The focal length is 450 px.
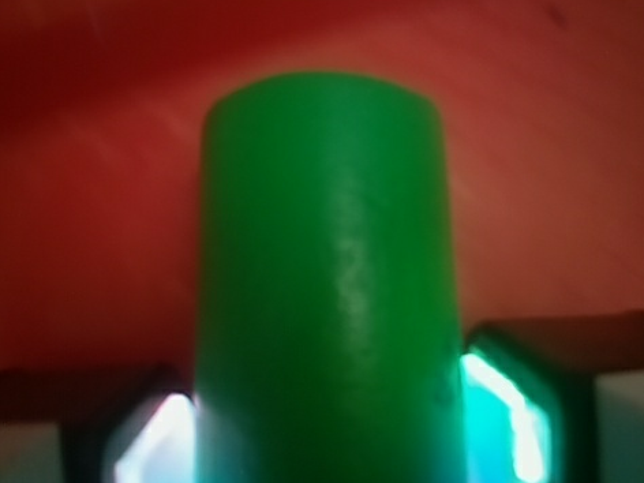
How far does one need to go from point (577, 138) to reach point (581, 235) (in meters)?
0.020

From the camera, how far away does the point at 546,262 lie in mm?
89

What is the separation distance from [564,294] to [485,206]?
2.4cm

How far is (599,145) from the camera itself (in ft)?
0.303

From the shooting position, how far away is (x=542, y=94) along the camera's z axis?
9.1 cm

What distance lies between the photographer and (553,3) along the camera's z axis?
93 millimetres

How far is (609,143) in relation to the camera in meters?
0.093

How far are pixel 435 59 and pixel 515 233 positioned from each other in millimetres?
38

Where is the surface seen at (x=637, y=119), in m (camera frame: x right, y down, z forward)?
(0.070, -0.027, 0.094)

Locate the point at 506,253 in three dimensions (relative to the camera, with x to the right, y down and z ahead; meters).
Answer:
(0.036, 0.002, 0.088)

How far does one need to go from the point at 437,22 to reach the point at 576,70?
3.2 centimetres

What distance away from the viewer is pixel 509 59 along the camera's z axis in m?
0.091

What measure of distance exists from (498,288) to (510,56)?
0.048 metres

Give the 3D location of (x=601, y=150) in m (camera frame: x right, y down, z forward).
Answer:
(0.059, -0.019, 0.092)

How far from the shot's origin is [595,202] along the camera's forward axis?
91 millimetres

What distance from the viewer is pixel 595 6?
95 mm

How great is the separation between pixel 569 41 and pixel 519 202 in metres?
0.039

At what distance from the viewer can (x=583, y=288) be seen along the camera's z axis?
0.089 metres
